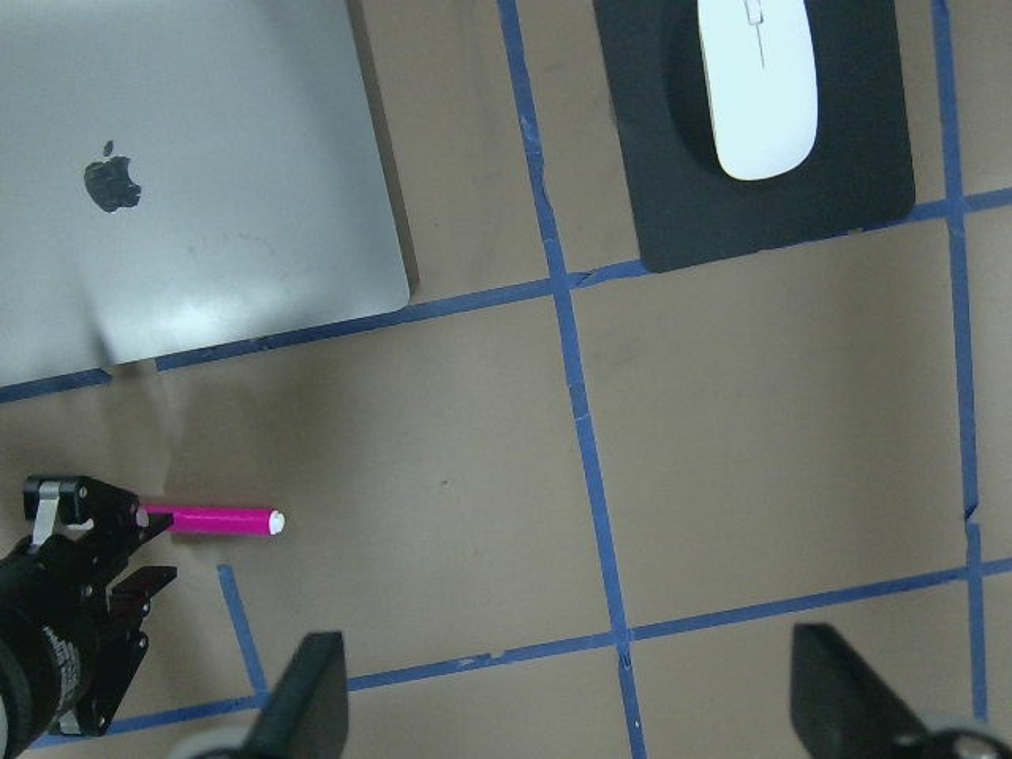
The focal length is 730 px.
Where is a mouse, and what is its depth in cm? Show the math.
Pixel: (759, 87)
Opposite edges: (708, 93), (816, 79)
Span in the image = √((816 − 708)² + (93 − 79)²) = 109 px
Actual span ≈ 6.0 cm
Distance from the camera = focal length × actual span ÷ span in the image = 730 × 6.0 ÷ 109 = 40.2 cm
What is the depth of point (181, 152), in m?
0.414
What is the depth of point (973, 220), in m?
0.436
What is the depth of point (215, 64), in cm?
40.5
